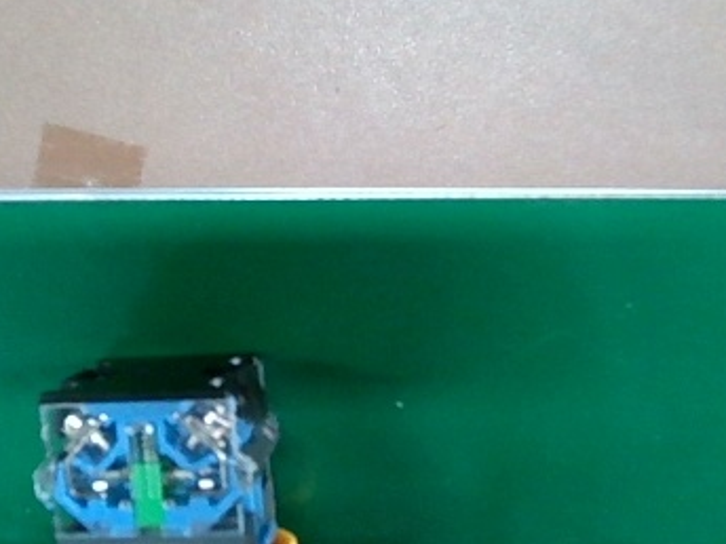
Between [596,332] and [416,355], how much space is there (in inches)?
1.29

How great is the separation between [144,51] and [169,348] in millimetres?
98

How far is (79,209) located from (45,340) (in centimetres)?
2.7

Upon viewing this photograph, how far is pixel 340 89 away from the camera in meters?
0.215

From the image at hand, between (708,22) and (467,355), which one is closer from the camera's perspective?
(467,355)

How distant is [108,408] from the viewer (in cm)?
13.1

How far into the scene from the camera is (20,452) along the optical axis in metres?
0.158

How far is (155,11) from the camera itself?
21.4 cm

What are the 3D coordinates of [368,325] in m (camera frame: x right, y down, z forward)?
(0.001, 0.010, 0.152)

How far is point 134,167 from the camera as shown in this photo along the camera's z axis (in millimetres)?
221

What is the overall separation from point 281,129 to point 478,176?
5.3 cm

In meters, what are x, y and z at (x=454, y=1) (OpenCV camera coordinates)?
(0.023, -0.069, 0.211)

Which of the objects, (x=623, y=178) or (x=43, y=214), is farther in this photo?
(x=623, y=178)

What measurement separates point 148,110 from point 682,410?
0.150m

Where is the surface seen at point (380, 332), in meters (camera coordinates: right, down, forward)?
(0.003, 0.011, 0.152)

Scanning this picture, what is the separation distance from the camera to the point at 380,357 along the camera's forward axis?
15.3cm

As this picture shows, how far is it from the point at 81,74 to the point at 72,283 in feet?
0.286

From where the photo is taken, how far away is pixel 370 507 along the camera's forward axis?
0.516 feet

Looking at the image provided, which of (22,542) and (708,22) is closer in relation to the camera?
(22,542)

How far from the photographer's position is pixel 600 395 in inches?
6.01

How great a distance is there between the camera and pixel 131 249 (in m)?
0.152
